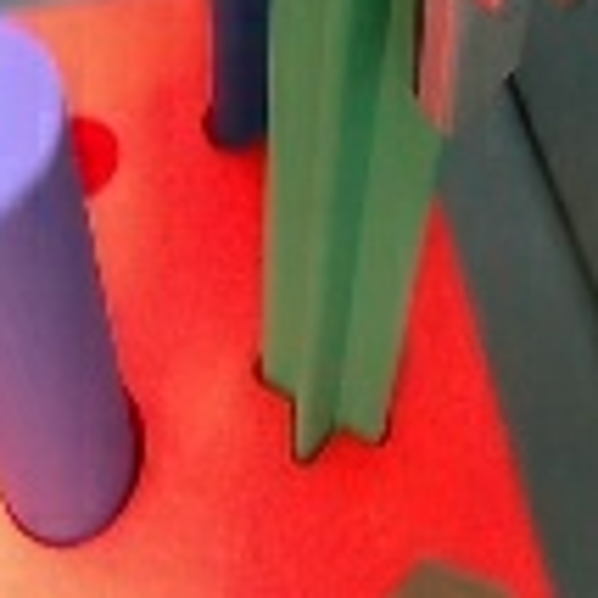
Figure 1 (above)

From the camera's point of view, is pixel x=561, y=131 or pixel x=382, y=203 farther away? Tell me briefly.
Looks like pixel x=561, y=131.
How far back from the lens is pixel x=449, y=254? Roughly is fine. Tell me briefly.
Approximately 250 mm.
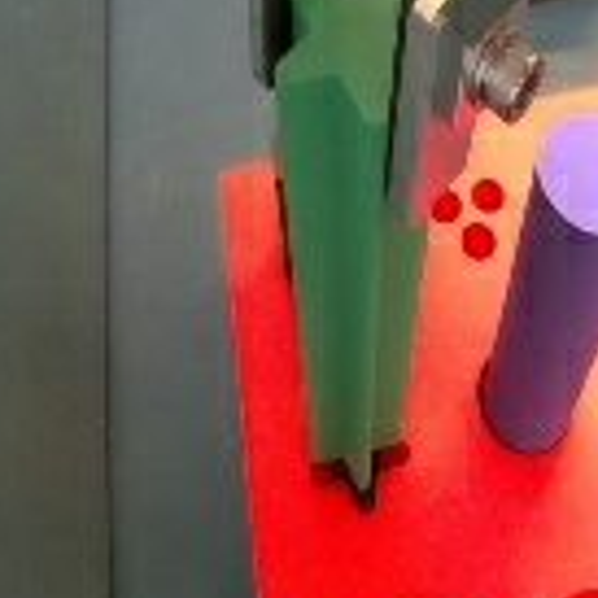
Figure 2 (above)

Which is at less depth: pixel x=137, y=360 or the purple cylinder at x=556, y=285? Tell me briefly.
The purple cylinder at x=556, y=285 is closer.
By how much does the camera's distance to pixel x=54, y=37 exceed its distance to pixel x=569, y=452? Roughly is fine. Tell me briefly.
by 140 mm
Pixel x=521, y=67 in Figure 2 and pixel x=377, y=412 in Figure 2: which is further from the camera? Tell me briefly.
Pixel x=377, y=412 in Figure 2 is further.
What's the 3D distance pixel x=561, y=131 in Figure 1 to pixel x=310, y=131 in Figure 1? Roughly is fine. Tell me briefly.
Around 181 mm.
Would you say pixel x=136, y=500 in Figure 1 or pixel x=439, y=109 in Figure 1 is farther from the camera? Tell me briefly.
Pixel x=136, y=500 in Figure 1 is further.
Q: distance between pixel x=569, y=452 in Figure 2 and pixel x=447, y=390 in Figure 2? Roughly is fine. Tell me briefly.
Just about 47 mm.
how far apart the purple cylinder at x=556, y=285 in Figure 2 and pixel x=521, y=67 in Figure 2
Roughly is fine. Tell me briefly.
97 mm
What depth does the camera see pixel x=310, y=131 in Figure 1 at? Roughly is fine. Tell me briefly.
Estimated at 165 mm.
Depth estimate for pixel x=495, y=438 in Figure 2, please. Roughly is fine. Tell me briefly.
It's 258 mm away.
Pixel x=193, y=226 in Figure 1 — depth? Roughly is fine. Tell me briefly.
Pixel x=193, y=226 in Figure 1 sits about 252 mm away.
